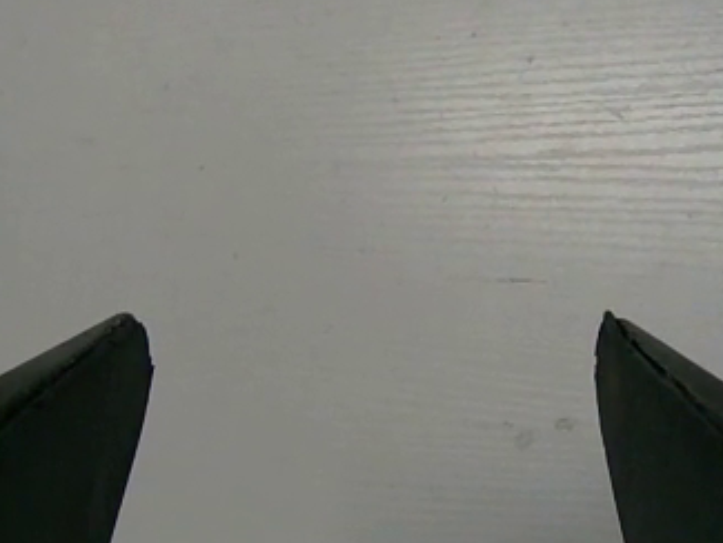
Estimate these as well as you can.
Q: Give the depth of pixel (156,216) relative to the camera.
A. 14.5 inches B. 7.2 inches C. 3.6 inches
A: A. 14.5 inches
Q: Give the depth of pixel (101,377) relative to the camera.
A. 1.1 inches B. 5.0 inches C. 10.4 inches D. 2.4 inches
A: B. 5.0 inches
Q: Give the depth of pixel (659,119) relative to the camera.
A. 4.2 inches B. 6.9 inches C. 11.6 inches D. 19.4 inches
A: C. 11.6 inches
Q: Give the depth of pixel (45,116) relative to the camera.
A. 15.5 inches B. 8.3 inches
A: A. 15.5 inches
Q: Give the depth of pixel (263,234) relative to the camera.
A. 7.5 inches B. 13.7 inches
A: B. 13.7 inches
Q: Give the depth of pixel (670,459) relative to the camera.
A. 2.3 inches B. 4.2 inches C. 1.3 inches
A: B. 4.2 inches
